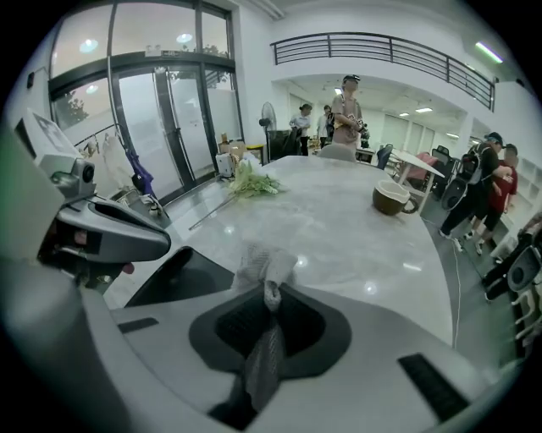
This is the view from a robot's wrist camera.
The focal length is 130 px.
<question>What is the depth value of pixel column 225, row 105? No need to be exact.</question>
<answer>211 centimetres</answer>
<question>Of pixel column 299, row 102 and the grey cloth located at column 265, row 266, which lies nearer to the camera?</question>
<answer>the grey cloth located at column 265, row 266</answer>
<question>Which is nearest the camera out of pixel column 246, row 118 and pixel column 378, row 287?</question>
<answer>pixel column 378, row 287</answer>
<question>What is the depth value of pixel column 198, row 222? No need to be exact.</question>
<answer>31 centimetres</answer>
<question>Depth to pixel column 336, row 199, please. No need to be exact.</question>
<answer>35 centimetres</answer>
<question>what depth is pixel column 193, row 134 at
No need to be exact.</question>
<answer>187 centimetres</answer>
<question>Find the distance between pixel column 336, row 199 and the grey cloth located at column 265, row 266. No need to be exact.</question>
<answer>33 centimetres</answer>
